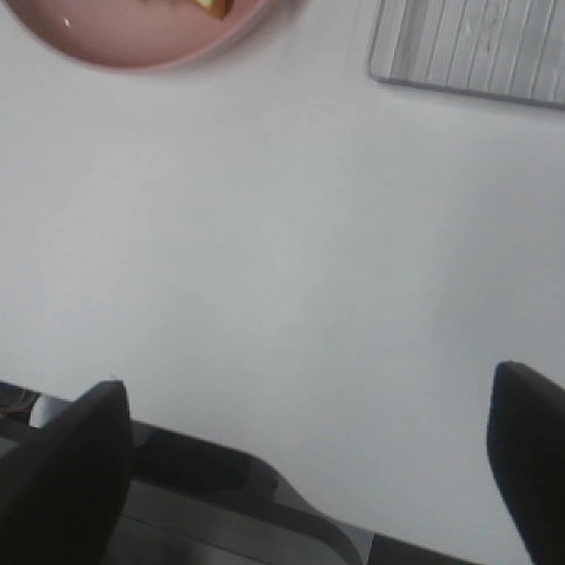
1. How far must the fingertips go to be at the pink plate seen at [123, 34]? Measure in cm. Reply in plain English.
Straight-line range from the fingertips to the pink plate: 29.8 centimeters.
